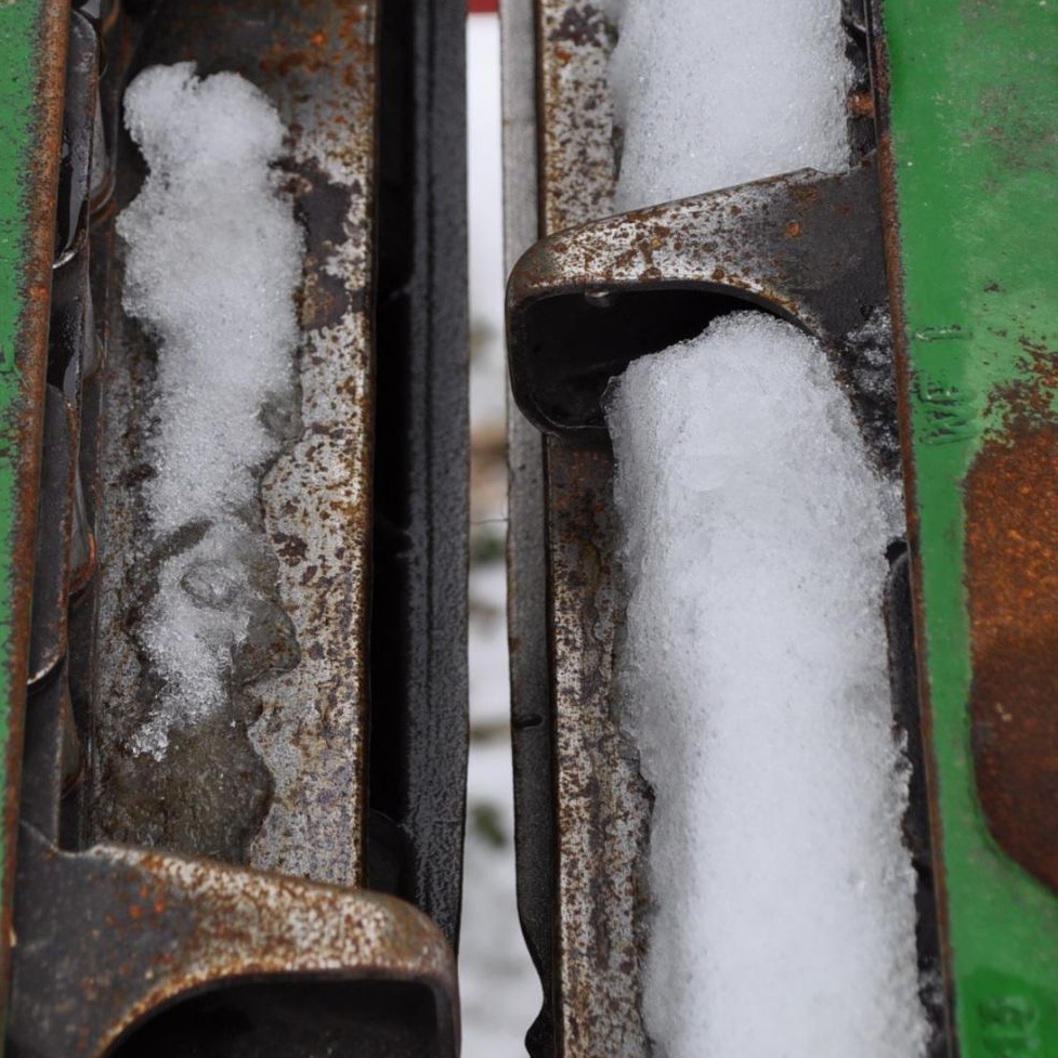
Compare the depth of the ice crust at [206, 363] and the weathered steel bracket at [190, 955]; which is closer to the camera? The weathered steel bracket.
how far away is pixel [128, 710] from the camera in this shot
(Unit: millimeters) Roughly 535 millimeters.
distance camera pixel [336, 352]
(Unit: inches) Roughly 22.5 inches.
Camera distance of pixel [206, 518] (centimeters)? Roughly 55.2 centimeters.
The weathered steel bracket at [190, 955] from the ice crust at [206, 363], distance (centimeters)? Roughly 14.6 centimeters.
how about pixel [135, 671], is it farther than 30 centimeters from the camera Yep.
